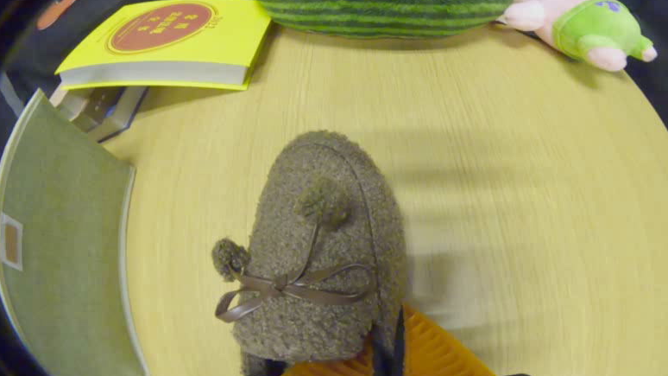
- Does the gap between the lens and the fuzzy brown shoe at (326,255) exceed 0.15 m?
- nope
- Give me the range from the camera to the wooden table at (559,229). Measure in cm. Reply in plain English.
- Measured from the camera, the wooden table at (559,229) is 15.8 cm away.
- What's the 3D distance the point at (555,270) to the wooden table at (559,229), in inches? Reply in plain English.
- Straight-line distance, the point at (555,270) to the wooden table at (559,229): 1.5 in.
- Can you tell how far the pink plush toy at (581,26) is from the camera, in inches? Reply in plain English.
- Looking through the camera, the pink plush toy at (581,26) is about 5.2 in away.
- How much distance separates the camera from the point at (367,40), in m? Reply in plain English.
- The camera sees the point at (367,40) at a depth of 0.272 m.
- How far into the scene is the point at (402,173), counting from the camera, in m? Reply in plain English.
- From the lens, the point at (402,173) is about 0.195 m away.
